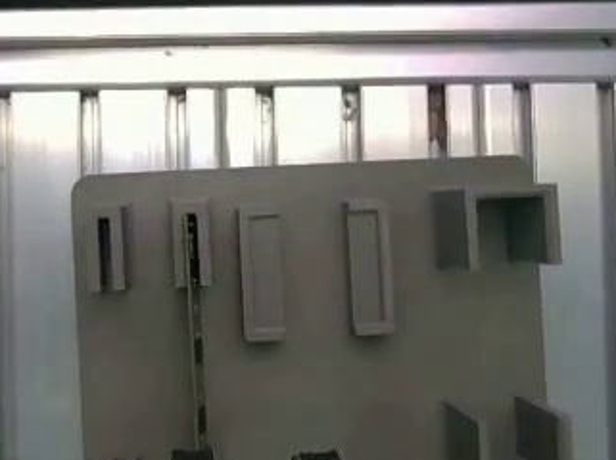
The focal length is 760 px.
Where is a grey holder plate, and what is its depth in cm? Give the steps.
Position in the image: (373, 311)
Edge pixels: (82, 412), (544, 389)
Apparent size = sqrt((544 - 82)**2 + (412 - 389)**2) = 463 px
Actual size ~ 20.6 cm
Distance from the camera = focal length * actual size / apparent size = 760 * 20.6 / 463 = 33.8 cm
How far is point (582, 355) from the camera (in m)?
0.347
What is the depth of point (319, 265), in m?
0.336
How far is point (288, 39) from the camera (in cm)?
35.0
